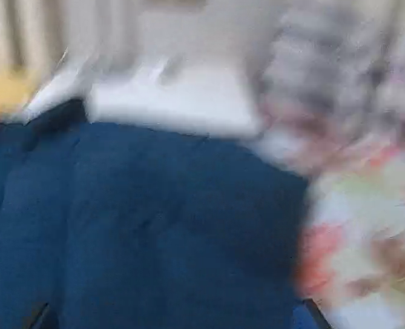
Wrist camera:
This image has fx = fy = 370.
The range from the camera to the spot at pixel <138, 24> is 1003 mm.
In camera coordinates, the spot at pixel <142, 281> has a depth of 189 mm.
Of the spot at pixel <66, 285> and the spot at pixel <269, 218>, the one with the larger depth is the spot at pixel <269, 218>.
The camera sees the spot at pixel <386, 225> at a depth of 279 mm.
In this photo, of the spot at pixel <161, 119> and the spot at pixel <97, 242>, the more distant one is the spot at pixel <161, 119>.
